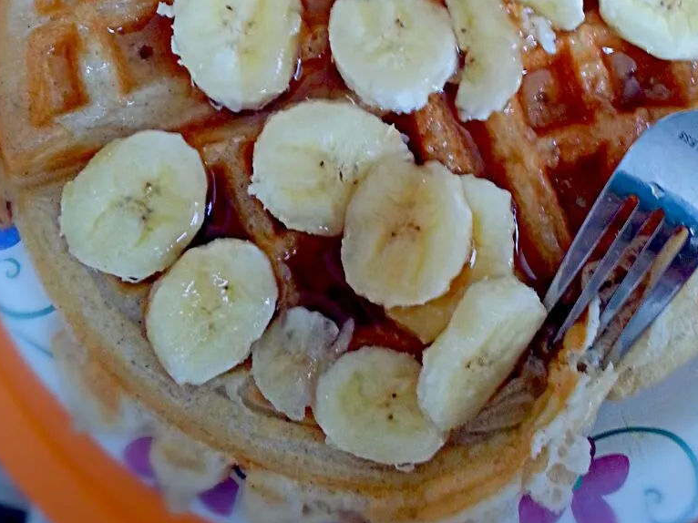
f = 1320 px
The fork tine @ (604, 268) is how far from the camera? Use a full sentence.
Measured from the camera, the fork tine @ (604, 268) is 11.0 inches away.
